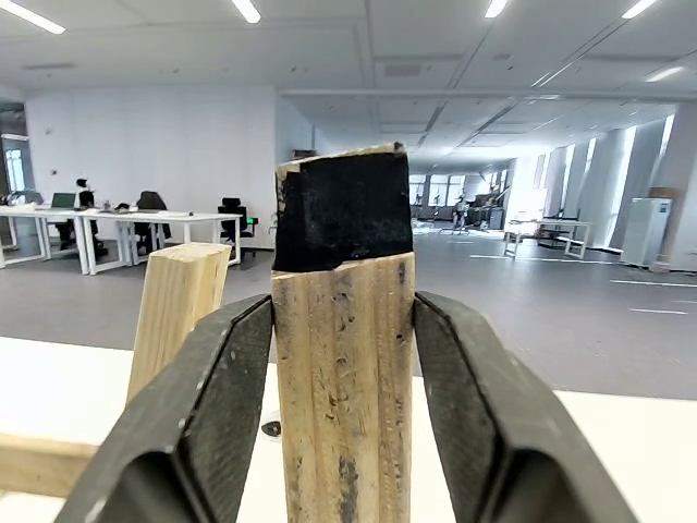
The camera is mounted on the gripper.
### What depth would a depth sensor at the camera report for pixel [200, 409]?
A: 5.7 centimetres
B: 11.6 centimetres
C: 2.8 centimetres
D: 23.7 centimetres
A

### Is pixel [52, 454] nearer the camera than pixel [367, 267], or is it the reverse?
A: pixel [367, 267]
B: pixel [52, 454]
A

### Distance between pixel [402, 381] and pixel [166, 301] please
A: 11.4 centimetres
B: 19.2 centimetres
A

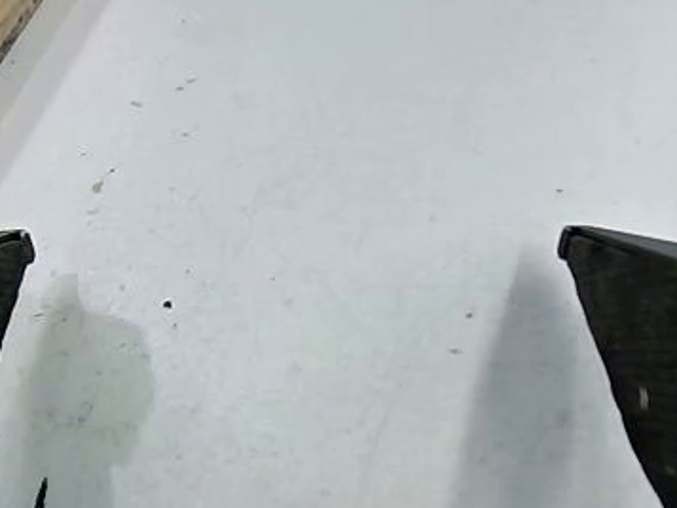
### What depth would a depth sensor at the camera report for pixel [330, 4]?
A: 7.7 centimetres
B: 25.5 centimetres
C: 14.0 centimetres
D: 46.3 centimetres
C

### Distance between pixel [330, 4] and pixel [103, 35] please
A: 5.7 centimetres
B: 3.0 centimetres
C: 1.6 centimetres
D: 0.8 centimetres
A

